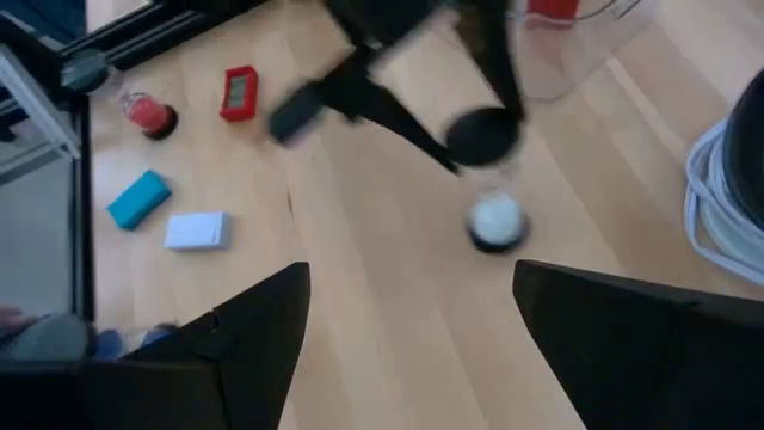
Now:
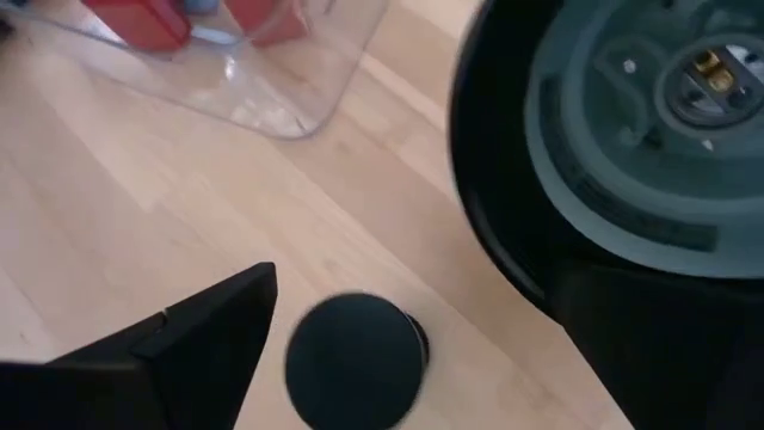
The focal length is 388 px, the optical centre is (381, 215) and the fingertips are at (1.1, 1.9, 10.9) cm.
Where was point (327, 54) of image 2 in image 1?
[585, 48]
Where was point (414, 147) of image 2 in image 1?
[626, 136]
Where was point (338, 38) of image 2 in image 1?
[593, 40]
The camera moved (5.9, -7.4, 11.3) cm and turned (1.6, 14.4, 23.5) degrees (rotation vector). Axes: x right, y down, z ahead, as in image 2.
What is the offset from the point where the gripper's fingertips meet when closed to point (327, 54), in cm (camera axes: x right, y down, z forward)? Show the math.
In image 1: (585, 48)
Lens distortion: small
Corrected for the turn = (585, 48) rotated by (-1.6, -14.4, -23.5) degrees = (402, 29)
Parallax in x = 402 − 327 = 75 px
Pixels from centre = 402 − 381 = 21 px
Depth = (focal length × move right − pixels from centre × move ahead) / parallax = (388 × 5.9 − 21 × 11.3) / 75 = (2289.2 − 237.3) / 75 = 2051.9 / 75 = 27.4 cm
Right of the camera = (x − centre x) × depth / focal length = (327 − 381) × 27.4 / 388 = -3.8 cm
Down from the camera = (y − centre y) × depth / focal length = (54 − 215) × 27.4 / 388 = -11.4 cm
From the fingertips = (right, down, depth) − fingertips = (-3.8, -11.4, 27.4) − (1.1, 1.9, 10.9) = (-4.9, -13.3, 16.5) cm
Between the fingers? no
